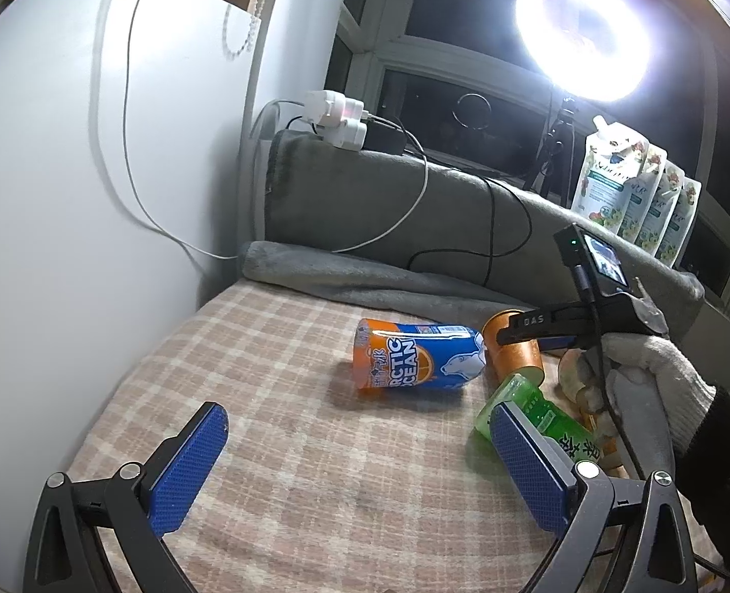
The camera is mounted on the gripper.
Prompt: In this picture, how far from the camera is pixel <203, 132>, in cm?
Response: Maybe 31.3cm.

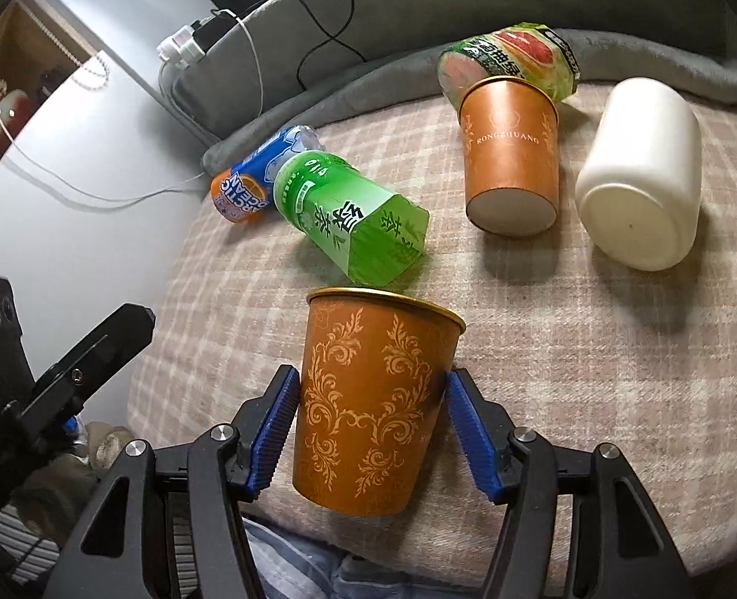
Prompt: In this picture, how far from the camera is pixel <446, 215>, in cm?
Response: Maybe 20.6cm.

